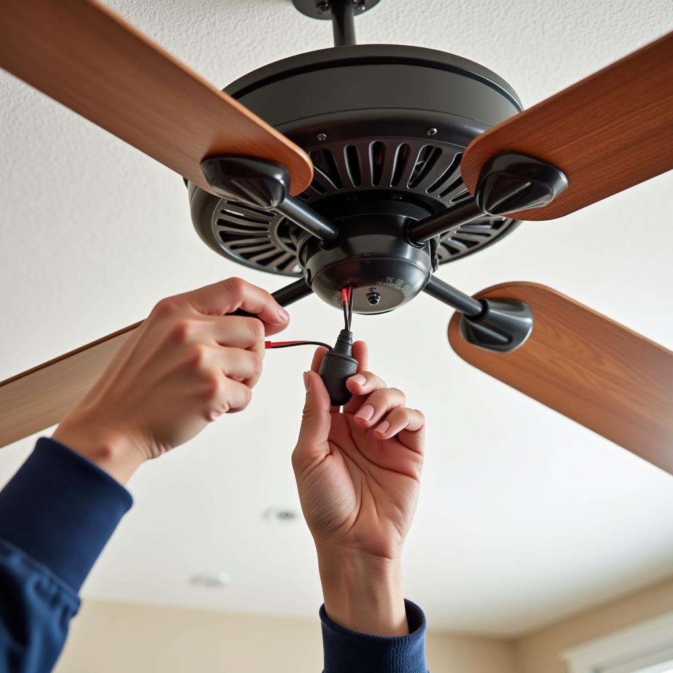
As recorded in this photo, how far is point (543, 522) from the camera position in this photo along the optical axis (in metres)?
2.45

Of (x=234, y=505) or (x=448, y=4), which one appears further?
(x=234, y=505)

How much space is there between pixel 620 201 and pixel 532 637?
271 cm

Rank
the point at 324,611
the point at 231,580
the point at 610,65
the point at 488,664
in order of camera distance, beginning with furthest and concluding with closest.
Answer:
the point at 488,664, the point at 231,580, the point at 324,611, the point at 610,65

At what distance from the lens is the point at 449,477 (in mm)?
2148

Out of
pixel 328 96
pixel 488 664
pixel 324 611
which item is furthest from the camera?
pixel 488 664

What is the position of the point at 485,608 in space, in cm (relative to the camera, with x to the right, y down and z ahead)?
(59, 109, 311)

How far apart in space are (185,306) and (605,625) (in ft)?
10.0

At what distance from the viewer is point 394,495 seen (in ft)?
2.69

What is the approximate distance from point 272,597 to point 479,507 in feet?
3.35

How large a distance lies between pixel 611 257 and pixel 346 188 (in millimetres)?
861

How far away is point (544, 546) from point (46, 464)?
8.00 feet

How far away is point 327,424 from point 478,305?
0.67 ft

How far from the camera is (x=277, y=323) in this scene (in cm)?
58

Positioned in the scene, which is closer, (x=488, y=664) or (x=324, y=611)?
(x=324, y=611)

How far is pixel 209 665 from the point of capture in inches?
117

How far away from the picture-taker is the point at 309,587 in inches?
111

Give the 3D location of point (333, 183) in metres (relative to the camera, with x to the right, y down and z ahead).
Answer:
(0.00, -0.13, 0.66)

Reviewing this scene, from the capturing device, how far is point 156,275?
52.6 inches

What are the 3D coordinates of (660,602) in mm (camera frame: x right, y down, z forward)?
(1213, 994, 2914)

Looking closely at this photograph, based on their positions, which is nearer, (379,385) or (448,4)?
(379,385)

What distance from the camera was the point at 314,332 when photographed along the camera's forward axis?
1518mm

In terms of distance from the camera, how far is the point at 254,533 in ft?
7.95
